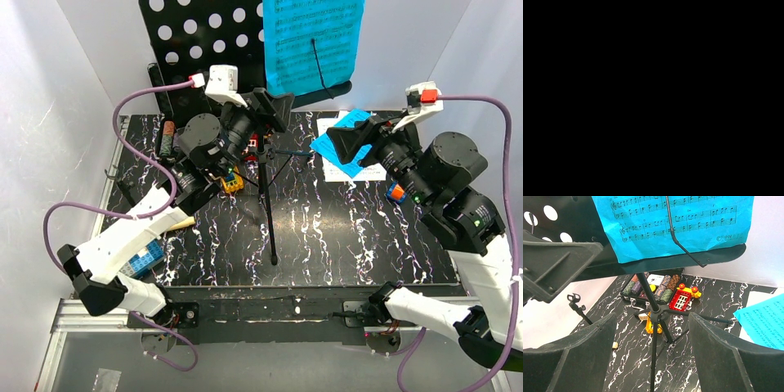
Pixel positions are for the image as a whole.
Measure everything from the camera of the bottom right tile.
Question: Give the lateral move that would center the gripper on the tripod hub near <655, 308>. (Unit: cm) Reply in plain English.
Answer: Lining my fingers up with the tripod hub near <655, 308> takes a sideways move of 0.7 cm right.

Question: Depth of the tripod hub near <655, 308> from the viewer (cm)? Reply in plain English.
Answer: Measured from the camera, the tripod hub near <655, 308> is 45.5 cm away.

